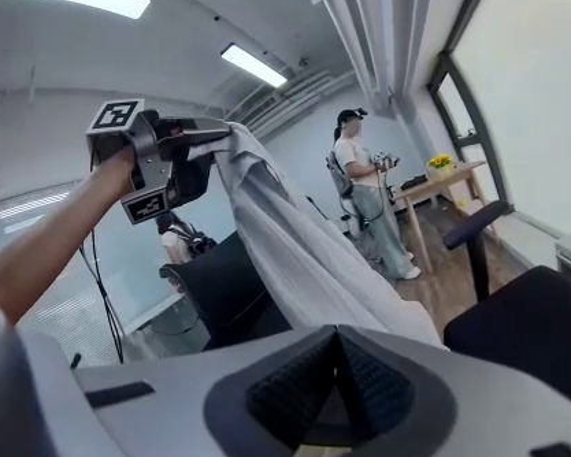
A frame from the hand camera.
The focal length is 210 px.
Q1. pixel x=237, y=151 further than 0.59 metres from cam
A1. No.

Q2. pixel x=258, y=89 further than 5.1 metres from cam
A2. No.

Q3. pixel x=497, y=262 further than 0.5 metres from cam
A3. Yes.

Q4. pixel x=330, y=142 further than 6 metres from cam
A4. No.

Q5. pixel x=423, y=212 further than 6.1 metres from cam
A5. No.

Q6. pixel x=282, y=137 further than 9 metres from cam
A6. No.

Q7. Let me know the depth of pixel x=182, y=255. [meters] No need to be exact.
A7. 1.7 metres.

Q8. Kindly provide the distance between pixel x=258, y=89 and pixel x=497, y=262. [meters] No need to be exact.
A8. 3.9 metres.

